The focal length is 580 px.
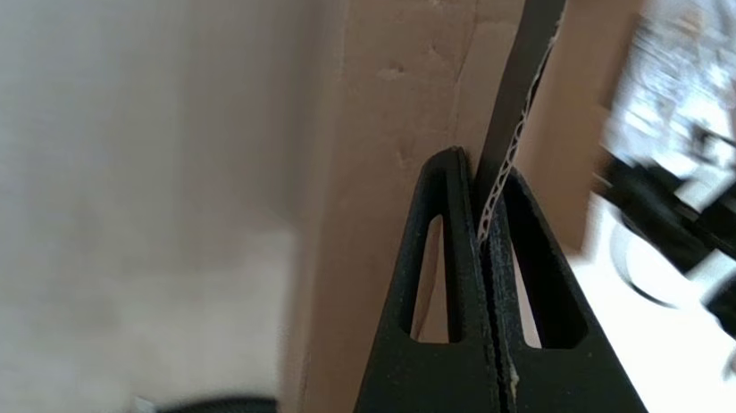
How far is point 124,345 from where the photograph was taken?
57.0cm

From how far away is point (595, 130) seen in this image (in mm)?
647

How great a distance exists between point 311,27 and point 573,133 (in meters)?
0.337

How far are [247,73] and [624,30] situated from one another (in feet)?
1.325

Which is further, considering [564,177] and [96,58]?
[564,177]

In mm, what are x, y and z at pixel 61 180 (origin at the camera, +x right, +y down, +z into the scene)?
(-255, -22, 506)

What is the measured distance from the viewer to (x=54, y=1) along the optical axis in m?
0.468

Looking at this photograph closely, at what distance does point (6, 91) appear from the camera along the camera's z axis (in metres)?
0.470

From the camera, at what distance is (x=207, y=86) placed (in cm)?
53.4

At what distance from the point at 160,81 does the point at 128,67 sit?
2.7cm

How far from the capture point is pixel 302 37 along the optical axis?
56.3 centimetres

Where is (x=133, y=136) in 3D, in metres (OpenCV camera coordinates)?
(-0.203, -0.061, 0.523)

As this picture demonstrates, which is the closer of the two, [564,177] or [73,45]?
[73,45]

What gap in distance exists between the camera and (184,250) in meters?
0.573

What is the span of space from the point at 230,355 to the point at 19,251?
0.226 meters

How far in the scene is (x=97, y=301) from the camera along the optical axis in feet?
1.794

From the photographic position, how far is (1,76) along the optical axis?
1.526ft

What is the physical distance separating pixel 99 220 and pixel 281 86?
203mm

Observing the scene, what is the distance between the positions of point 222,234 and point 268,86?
15.2 centimetres

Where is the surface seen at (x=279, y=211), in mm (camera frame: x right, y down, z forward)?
(-90, 5, 611)
